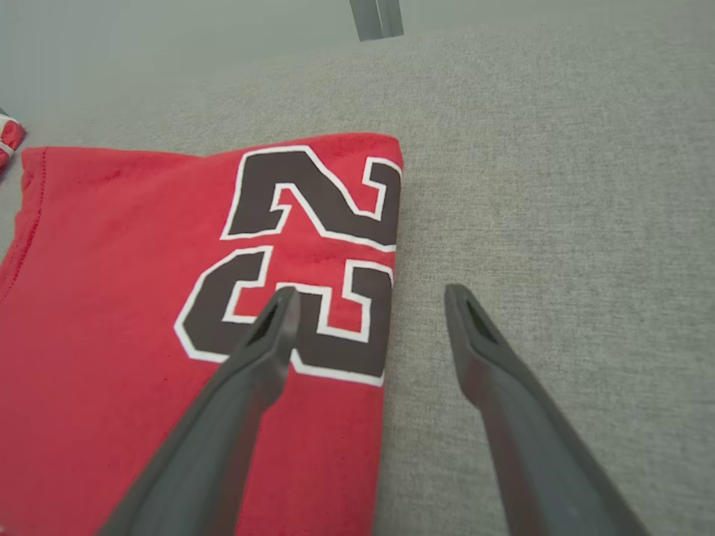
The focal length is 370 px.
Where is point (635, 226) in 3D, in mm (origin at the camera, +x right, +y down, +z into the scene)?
(107, -16, 139)

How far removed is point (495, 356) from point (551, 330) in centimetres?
5.6

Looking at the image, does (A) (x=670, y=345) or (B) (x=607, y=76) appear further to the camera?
(B) (x=607, y=76)

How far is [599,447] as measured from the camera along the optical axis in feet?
0.347

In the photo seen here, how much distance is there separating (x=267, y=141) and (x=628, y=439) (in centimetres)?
22.9

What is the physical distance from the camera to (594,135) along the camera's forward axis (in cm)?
16.9

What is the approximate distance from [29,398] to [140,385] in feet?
0.155

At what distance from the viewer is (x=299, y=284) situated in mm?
126

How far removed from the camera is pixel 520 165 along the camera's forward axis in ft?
0.555

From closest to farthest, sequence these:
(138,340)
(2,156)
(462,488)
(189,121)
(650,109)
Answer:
(462,488) < (138,340) < (650,109) < (189,121) < (2,156)

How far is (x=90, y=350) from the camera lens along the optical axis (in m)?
0.135

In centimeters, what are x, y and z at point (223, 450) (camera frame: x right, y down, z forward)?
(-2.3, 3.1, 6.3)

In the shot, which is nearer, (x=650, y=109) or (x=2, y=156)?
(x=650, y=109)

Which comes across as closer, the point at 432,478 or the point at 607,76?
the point at 432,478

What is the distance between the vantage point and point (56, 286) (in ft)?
0.531

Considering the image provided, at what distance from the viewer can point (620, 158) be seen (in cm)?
15.8

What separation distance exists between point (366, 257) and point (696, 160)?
0.146 meters

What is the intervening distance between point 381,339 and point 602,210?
105 millimetres

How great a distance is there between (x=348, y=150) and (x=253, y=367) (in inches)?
4.13

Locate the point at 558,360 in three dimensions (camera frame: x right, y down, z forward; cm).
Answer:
(6.7, 3.1, 12.1)

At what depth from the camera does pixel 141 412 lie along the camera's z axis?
0.381ft

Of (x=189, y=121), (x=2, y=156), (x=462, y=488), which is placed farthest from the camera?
(x=2, y=156)

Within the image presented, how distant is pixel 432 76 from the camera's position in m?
0.233
